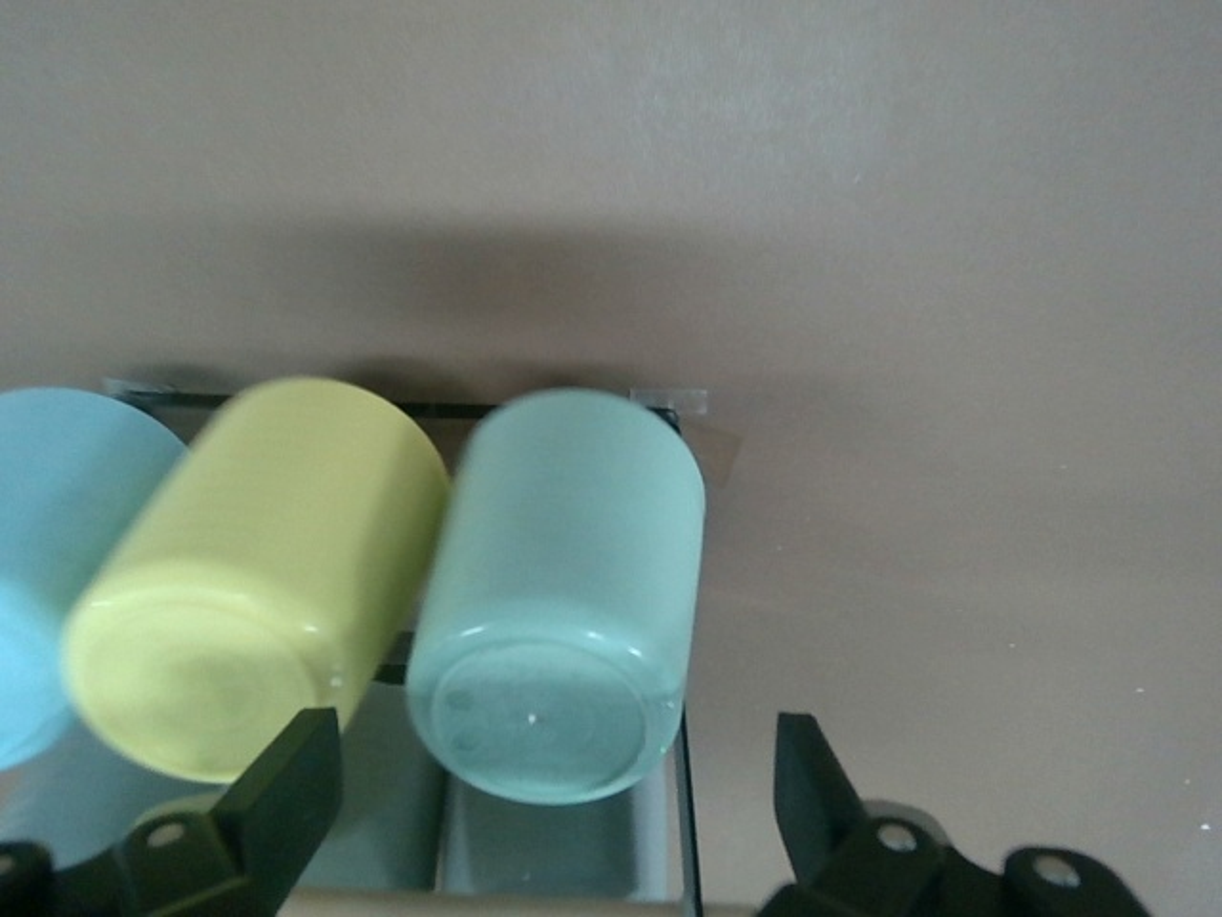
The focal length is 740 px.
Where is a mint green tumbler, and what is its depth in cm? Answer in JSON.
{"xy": [554, 631], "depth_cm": 14.4}
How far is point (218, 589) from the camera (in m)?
0.148
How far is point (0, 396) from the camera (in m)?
0.200
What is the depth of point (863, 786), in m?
0.368
